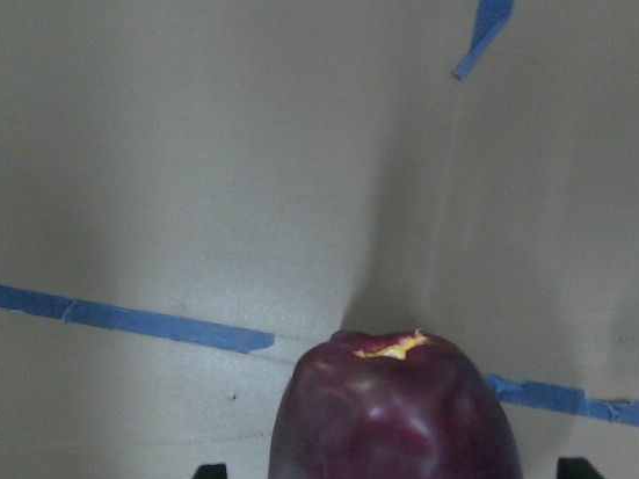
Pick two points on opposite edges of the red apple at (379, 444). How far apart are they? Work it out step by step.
True size ≈ 7.0 cm
Edges: (271, 444), (514, 444)
Apparent size = 514 − 271 = 243 px
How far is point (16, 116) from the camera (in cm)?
19.0
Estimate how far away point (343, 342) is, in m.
0.170
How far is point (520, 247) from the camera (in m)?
0.173
